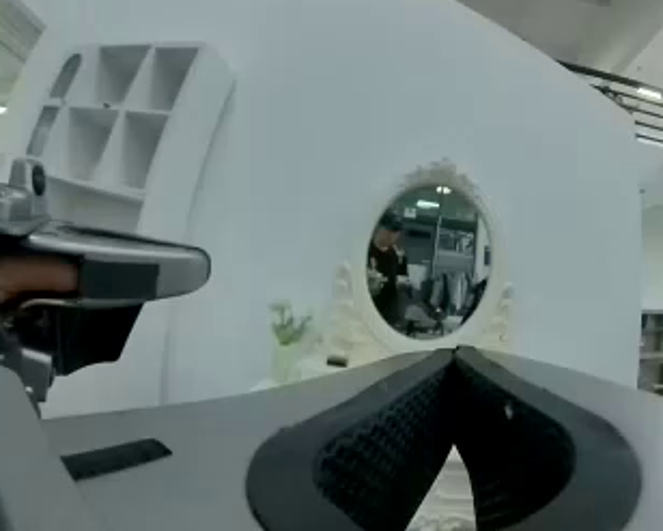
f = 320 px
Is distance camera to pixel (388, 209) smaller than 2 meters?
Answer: Yes
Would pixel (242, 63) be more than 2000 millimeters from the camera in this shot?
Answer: No
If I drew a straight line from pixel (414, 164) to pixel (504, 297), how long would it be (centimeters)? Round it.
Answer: 59 centimeters
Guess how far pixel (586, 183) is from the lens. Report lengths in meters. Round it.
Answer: 0.97 meters
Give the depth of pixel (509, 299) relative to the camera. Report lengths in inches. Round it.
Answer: 40 inches
